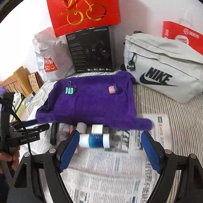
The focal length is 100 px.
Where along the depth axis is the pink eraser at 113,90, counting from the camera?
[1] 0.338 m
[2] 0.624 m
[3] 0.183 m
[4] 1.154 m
[1] 0.338 m
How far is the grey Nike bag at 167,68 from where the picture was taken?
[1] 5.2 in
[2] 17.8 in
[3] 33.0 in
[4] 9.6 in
[4] 9.6 in
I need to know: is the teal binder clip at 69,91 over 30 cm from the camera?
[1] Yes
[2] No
[1] Yes
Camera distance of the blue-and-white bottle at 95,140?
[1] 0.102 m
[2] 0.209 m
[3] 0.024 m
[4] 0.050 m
[2] 0.209 m
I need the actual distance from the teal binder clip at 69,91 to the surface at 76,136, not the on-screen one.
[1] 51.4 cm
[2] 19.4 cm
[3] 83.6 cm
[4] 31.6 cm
[4] 31.6 cm
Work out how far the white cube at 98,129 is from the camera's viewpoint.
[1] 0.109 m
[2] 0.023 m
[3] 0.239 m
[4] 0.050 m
[3] 0.239 m
